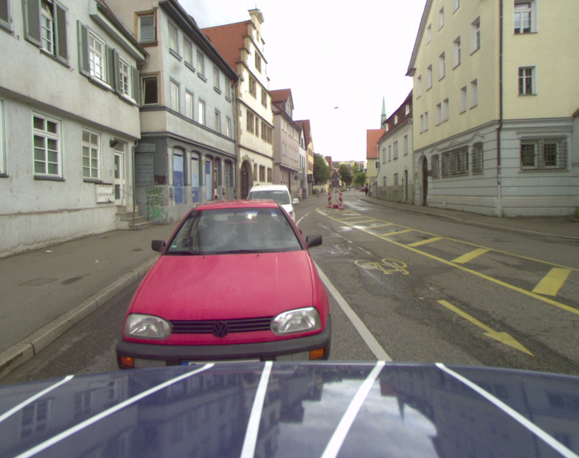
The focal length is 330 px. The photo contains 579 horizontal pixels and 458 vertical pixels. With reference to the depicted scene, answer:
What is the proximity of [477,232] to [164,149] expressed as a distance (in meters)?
12.1

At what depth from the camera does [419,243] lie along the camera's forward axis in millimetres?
8833

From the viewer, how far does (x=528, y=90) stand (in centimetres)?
2034

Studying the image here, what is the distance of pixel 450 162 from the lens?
1701cm

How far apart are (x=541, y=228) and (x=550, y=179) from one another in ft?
26.5

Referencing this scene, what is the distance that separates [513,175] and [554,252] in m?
11.0

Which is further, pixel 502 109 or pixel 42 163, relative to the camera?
pixel 502 109

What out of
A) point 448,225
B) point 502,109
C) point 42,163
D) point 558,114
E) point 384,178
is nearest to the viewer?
point 42,163

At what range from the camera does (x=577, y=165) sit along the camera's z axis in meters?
17.0

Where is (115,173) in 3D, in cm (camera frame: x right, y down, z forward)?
(-675, -215, 1221)

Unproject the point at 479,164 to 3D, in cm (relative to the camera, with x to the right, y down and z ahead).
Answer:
(958, -335, 1734)

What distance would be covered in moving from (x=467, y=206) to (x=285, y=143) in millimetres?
52510

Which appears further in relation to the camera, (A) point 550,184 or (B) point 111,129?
(A) point 550,184

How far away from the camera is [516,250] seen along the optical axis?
812 cm

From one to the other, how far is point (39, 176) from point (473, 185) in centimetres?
1813

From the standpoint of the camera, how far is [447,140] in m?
16.9

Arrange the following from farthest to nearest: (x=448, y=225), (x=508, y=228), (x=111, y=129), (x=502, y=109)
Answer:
(x=502, y=109), (x=448, y=225), (x=508, y=228), (x=111, y=129)

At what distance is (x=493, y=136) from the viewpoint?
1693 centimetres

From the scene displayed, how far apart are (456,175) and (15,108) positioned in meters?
18.1

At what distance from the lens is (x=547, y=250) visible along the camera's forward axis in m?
8.18

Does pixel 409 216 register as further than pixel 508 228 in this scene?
Yes

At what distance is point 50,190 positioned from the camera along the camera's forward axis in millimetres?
8399

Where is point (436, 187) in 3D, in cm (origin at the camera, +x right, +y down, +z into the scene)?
(779, -230, 1816)
